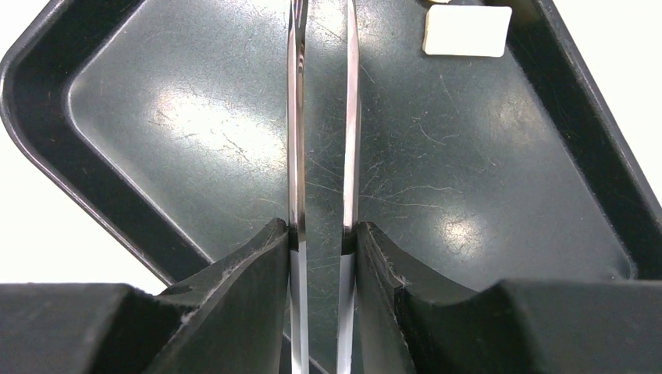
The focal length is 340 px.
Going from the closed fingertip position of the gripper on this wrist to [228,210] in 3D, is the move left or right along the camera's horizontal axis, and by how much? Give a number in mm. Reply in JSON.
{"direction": "left", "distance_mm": 58}

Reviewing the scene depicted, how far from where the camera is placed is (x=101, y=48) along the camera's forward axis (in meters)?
0.18

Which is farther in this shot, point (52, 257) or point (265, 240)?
point (52, 257)

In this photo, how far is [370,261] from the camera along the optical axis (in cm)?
10.4

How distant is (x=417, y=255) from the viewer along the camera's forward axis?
0.21 metres

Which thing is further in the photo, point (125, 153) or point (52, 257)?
point (52, 257)

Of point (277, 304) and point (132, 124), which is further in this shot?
point (132, 124)

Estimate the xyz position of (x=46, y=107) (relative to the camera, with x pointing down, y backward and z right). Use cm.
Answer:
(-4.2, -18.0, -15.2)

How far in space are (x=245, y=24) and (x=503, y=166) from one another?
0.526 ft

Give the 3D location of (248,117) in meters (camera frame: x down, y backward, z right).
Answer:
(-0.038, -0.187, -0.044)

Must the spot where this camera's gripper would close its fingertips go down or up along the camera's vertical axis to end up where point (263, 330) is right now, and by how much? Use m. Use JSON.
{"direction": "down", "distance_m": 0.021}

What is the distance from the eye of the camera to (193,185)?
201 mm

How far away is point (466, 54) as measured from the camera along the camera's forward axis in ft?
0.52

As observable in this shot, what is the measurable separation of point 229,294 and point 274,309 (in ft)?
0.15

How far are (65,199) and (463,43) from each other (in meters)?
0.24

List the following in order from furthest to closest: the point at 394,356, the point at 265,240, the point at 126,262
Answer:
the point at 126,262, the point at 265,240, the point at 394,356

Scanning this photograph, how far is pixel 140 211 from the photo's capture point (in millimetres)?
200

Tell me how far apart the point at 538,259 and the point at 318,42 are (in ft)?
0.61

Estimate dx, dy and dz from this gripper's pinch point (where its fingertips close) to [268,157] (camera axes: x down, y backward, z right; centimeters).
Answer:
(-3.5, -4.5, -3.1)

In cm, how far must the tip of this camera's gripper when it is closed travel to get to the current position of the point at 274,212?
6.4

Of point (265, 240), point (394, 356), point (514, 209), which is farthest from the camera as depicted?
point (514, 209)

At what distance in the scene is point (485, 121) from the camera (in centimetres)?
18.4

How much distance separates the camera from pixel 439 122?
0.607ft

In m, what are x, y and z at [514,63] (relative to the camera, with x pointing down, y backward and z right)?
(-0.064, -0.173, 0.096)

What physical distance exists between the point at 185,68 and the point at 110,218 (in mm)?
93

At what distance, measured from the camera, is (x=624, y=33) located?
0.17m

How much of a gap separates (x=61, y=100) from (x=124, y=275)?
0.12m
